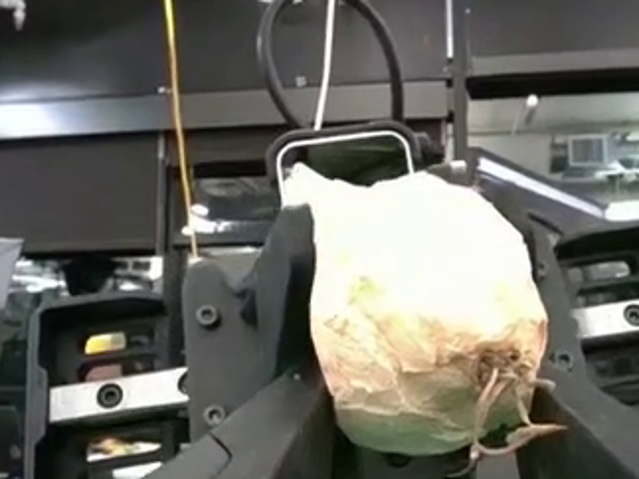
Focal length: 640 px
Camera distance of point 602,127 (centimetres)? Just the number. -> 334
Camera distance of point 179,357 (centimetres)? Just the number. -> 18
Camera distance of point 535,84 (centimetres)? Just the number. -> 331
